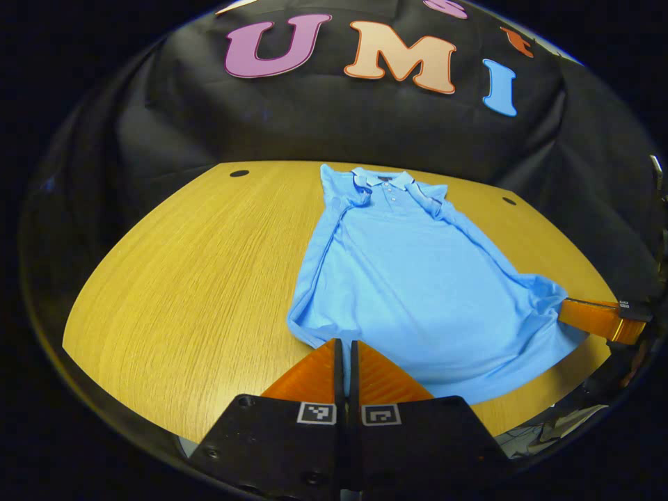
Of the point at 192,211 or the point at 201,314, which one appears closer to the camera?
the point at 201,314

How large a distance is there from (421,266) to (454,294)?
0.206ft

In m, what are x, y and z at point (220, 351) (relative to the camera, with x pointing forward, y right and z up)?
(0.172, -0.110, -0.107)

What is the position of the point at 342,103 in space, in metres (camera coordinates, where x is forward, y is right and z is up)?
(0.490, 0.015, 0.463)

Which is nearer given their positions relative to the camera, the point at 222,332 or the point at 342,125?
the point at 222,332

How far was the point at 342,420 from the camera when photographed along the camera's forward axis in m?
0.059

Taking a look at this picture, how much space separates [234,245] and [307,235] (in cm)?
10.9

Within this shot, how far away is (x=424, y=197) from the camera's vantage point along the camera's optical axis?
16.56 inches

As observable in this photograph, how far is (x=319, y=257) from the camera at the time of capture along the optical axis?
0.919ft

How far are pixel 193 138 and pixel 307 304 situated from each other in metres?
0.700

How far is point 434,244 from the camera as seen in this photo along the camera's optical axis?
31.9 centimetres

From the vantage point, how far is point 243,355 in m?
0.172

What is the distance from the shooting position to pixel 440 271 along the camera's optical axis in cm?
27.0

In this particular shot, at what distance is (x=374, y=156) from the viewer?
617 mm

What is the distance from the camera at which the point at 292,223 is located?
0.349 meters

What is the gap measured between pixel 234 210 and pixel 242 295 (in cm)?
22.1

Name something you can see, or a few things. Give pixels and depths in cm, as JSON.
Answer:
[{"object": "light blue shirt", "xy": [406, 278], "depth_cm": 25.9}, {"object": "wooden bench", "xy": [184, 278], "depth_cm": 24.1}]
